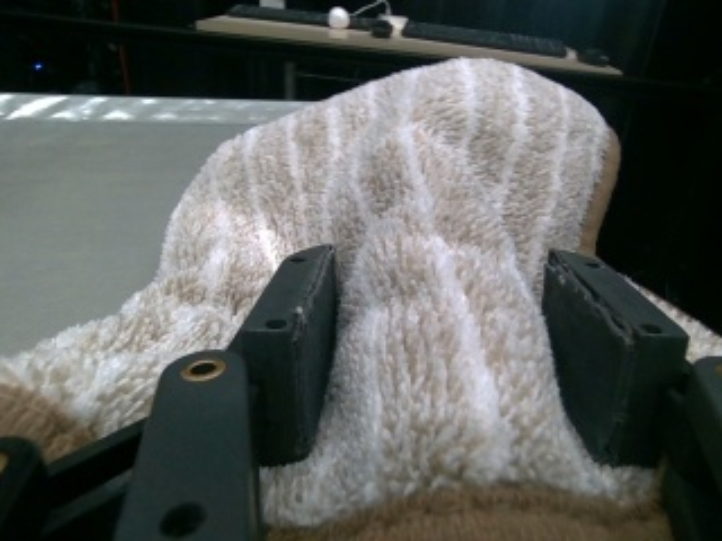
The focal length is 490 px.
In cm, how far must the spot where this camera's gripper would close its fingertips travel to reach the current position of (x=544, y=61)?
116.8

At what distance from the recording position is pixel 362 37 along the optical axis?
117.8 centimetres

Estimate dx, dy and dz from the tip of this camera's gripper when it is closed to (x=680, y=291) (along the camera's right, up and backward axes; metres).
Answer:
(0.752, -0.045, -1.009)

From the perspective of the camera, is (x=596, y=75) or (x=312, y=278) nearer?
(x=312, y=278)

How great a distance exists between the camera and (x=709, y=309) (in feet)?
3.562

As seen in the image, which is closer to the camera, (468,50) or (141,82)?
(468,50)

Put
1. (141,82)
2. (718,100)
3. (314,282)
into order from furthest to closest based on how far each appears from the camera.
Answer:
(141,82) → (718,100) → (314,282)

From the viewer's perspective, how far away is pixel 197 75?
161.3 cm

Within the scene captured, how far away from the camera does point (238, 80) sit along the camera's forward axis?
1708mm

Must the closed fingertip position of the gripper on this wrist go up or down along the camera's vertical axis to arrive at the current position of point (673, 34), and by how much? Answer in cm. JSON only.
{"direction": "up", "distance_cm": 50.0}

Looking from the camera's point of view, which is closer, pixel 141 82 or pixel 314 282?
pixel 314 282

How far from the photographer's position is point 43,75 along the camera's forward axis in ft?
4.949

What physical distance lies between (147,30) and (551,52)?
91.3 centimetres

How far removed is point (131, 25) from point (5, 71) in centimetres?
54.6

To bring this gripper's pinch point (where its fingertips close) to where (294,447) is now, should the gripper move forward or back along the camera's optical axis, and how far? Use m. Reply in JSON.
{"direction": "back", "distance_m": 0.035}

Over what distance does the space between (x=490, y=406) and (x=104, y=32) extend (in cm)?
121.7

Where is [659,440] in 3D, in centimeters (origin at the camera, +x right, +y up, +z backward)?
(4.4, -2.5, -6.9)

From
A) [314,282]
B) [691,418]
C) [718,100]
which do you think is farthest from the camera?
[718,100]

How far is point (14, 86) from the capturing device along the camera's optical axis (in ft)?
4.495

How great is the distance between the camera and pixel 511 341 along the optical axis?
0.251ft

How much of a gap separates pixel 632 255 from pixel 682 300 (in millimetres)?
157

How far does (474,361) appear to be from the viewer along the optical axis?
0.243 feet

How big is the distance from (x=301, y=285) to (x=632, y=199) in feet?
4.092

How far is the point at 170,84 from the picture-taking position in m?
1.694

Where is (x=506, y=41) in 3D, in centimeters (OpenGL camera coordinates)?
(37.5, 58.9, -122.9)

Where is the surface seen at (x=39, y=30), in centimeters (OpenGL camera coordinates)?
(-65.7, 49.4, -105.4)

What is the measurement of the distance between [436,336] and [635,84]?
1147 millimetres
